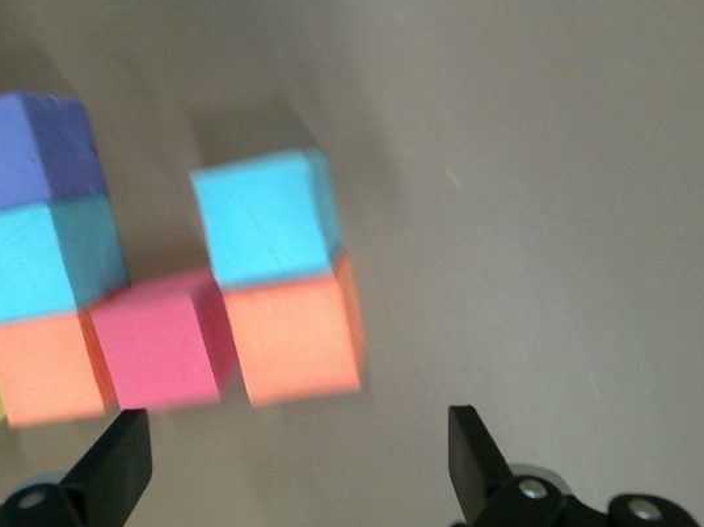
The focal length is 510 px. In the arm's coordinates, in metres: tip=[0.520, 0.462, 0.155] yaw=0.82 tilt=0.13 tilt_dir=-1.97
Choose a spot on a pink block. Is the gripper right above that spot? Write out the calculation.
Pink block: at (163, 331)
Where the gripper would land: (333, 314)
Offset right in the picture: about -0.092 m
Offset up in the picture: about -0.012 m
Picture right, in the arm's axes = (cos(yaw), sin(yaw)) = (cos(0.82), sin(0.82)) = (0.682, 0.731)
Picture up, in the arm's axes = (-sin(yaw), cos(yaw)) = (-0.731, 0.682)
Move = offset right * picture right + offset up * picture up = -0.092 * (0.682, 0.731) + (-0.012) * (-0.731, 0.682) = (-0.054, -0.075) m
Target = tip + move = (0.520, 0.462) + (-0.054, -0.075) = (0.466, 0.387) m
Distance to move = sqrt((-0.054)^2 + (-0.075)^2) = 0.092 m
Lined up (within 0.02 m)? 0.092 >= 0.02, so no
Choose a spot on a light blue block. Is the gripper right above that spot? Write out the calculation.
Light blue block: at (268, 209)
Where the gripper would land: (333, 314)
Offset right in the picture: about -0.033 m
Offset up in the picture: about 0.054 m
Picture right, in the arm's axes = (cos(yaw), sin(yaw)) = (cos(0.82), sin(0.82)) = (0.682, 0.731)
Picture up, in the arm's axes = (-sin(yaw), cos(yaw)) = (-0.731, 0.682)
Move = offset right * picture right + offset up * picture up = -0.033 * (0.682, 0.731) + 0.054 * (-0.731, 0.682) = (-0.062, 0.013) m
Target = tip + move = (0.520, 0.462) + (-0.062, 0.013) = (0.458, 0.475) m
Distance to move = sqrt((-0.062)^2 + 0.013^2) = 0.063 m
Lined up (within 0.02 m)? 0.063 >= 0.02, so no
